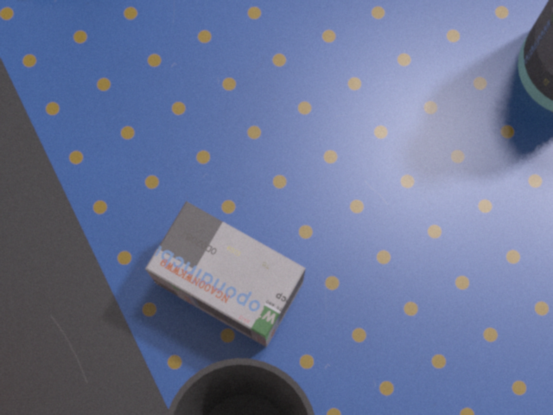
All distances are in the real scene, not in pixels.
### Judging from the image, how far is the spot at (254,281) from the spot at (413,356)? Tell me briefly.
About 0.11 m apart.

### Roughly how far is the box located at (225,273) from the spot at (492,268) in the actual scene? Tell me briefly.
roughly 0.16 m

### Distance of the box located at (225,273) from camera < 0.4 m? Return a boolean.
false

### If I'm looking through this camera, how far away is the spot at (413,356)? Tell me briefly.
Roughly 0.62 m from the viewpoint.

### What's the depth of the spot at (492,268) in this frame? Tell me briefly.
0.63 m from the camera.

